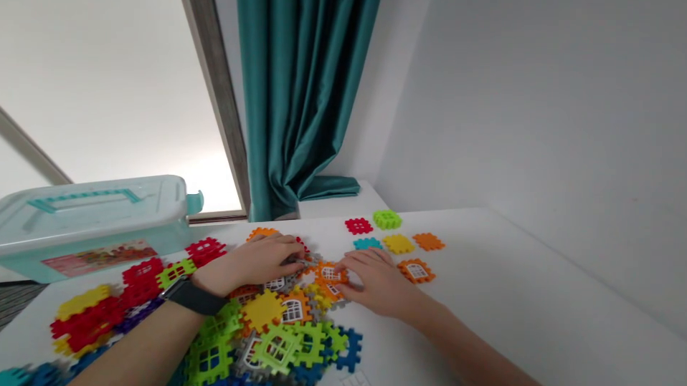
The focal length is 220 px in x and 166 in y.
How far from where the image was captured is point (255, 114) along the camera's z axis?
70.1 cm

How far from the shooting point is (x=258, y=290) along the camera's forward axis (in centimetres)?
33.3

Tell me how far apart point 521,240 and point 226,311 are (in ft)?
2.036

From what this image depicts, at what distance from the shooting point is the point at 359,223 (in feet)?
1.698

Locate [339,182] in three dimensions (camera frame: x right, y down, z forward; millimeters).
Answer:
(-22, -74, 1153)

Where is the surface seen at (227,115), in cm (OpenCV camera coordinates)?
(-44.7, -39.5, 82.0)

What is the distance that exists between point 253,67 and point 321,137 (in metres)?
0.364

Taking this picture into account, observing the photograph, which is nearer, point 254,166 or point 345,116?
point 345,116

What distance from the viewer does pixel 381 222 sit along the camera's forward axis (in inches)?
19.88

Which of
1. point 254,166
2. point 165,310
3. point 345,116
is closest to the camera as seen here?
point 165,310

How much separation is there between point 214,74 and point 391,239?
875 mm

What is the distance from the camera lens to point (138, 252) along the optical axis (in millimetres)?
362

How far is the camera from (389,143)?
1.091m

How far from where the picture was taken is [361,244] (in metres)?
0.458

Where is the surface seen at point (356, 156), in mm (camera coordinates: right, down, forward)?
(70, -262, 1197)

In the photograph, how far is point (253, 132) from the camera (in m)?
0.742

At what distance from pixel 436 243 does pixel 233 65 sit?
922 millimetres

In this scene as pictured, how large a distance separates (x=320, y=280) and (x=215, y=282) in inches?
6.36

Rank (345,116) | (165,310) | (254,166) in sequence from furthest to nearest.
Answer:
(254,166), (345,116), (165,310)

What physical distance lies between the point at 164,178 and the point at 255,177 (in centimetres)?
48.4

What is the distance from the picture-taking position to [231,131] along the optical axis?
87.0 centimetres
